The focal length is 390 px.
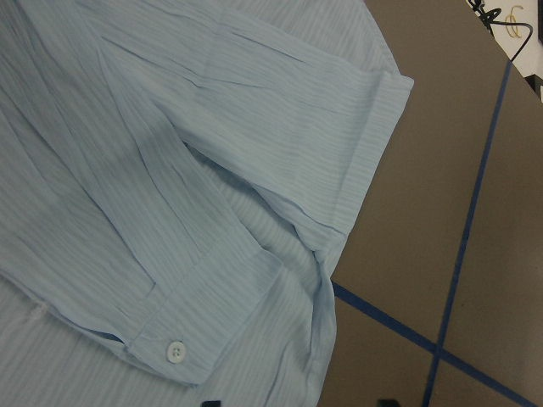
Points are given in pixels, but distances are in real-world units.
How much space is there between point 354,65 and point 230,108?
5.56 inches

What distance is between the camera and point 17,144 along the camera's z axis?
0.21 metres

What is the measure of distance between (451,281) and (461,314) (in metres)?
0.04

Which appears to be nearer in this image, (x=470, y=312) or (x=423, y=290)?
(x=423, y=290)

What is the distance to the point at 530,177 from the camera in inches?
20.47

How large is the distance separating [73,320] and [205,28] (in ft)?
0.69

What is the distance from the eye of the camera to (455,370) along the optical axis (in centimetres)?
39.4

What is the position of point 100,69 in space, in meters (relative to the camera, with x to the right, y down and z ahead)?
(-0.099, -0.079, 0.227)

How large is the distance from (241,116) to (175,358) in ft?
0.56

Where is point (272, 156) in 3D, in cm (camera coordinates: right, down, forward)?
(0.1, -3.7, 29.8)

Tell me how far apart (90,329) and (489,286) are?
411 millimetres

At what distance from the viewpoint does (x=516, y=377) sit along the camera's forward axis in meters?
0.45

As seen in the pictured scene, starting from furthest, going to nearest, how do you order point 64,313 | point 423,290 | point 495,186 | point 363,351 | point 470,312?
point 495,186 → point 470,312 → point 423,290 → point 363,351 → point 64,313

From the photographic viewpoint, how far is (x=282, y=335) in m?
0.29

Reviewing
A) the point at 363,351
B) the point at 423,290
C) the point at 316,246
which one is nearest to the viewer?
the point at 316,246

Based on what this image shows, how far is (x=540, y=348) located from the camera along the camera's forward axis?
0.49m

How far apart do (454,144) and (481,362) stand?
237 mm

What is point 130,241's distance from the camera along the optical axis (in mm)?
236

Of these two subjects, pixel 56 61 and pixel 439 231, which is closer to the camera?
pixel 56 61

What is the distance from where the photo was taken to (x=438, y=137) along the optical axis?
0.42 metres

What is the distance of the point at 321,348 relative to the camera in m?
0.29

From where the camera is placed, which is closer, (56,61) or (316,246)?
(56,61)

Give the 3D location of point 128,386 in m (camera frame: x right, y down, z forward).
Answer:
(-0.083, 0.105, 0.229)
